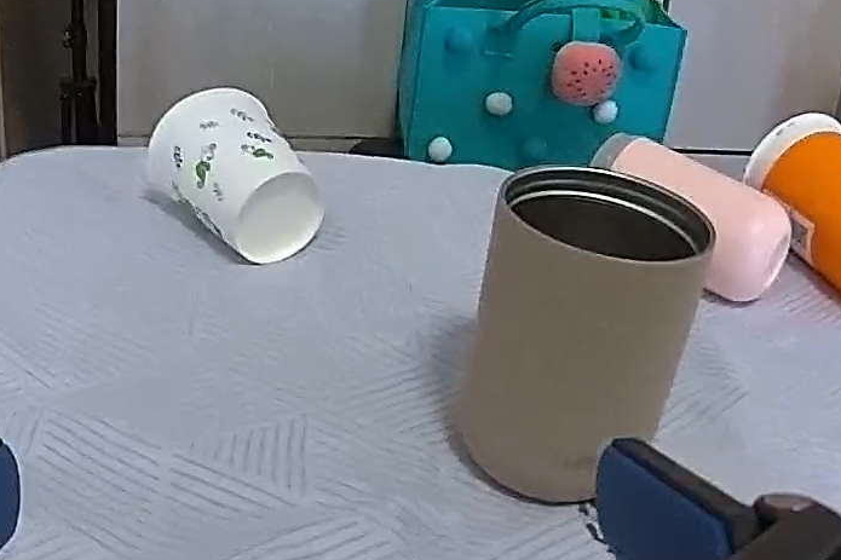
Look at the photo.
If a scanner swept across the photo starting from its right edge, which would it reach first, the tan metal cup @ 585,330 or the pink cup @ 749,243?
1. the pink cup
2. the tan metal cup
1.
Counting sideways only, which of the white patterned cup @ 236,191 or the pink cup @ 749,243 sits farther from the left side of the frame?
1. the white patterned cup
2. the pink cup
2.
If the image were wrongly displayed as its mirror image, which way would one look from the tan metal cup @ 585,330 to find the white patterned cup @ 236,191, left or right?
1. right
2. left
1.
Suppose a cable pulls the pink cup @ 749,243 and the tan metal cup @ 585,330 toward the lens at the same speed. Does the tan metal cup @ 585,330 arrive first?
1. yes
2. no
1.
